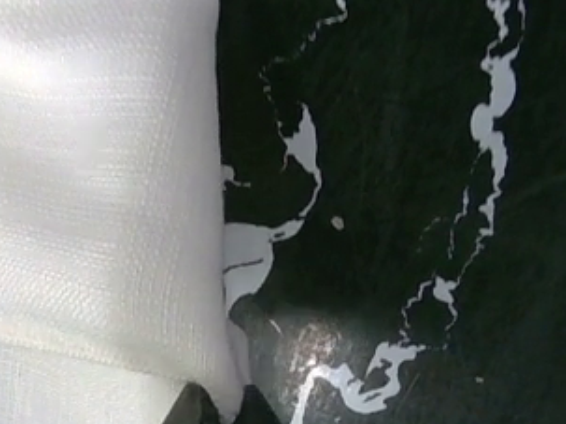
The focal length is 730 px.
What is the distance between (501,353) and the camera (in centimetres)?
16.8

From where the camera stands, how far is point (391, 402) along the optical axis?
0.574 feet

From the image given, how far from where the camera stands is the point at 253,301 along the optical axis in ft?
0.565

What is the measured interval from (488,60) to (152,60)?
0.068 m

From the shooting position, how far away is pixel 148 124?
16.0cm

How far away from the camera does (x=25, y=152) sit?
0.166 m

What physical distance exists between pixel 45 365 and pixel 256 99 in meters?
0.087

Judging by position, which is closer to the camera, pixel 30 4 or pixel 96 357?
pixel 30 4

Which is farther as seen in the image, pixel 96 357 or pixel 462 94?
pixel 96 357

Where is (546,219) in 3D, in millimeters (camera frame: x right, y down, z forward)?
(56, 2, 160)

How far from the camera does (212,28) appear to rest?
15.6cm

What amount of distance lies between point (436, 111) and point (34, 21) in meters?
0.087

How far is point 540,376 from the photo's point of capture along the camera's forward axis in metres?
0.169

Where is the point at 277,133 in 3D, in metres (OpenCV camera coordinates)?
(-0.001, -0.017, 0.161)

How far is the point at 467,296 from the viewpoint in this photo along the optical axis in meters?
0.166

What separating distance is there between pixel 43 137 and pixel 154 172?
0.027 meters

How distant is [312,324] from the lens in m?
0.172

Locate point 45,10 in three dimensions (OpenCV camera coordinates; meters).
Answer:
(-0.050, -0.042, 0.157)

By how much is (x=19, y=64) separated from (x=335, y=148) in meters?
0.072

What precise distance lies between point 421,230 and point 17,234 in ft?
0.308
